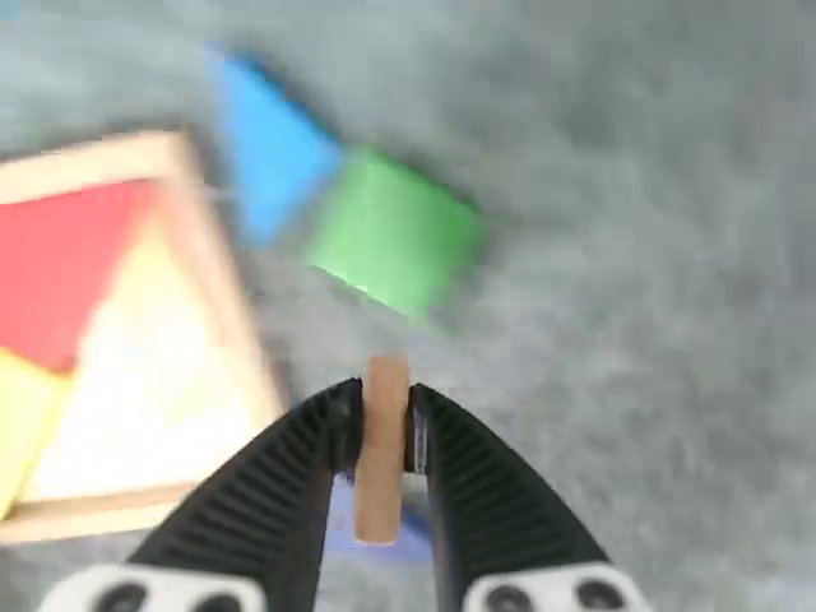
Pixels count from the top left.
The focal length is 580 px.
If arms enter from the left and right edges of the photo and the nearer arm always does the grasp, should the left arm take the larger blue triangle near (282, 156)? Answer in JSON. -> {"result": "yes"}
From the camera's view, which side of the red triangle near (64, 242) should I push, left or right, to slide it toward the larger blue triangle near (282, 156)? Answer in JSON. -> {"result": "left"}
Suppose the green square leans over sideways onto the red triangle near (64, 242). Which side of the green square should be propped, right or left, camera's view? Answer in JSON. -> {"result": "left"}
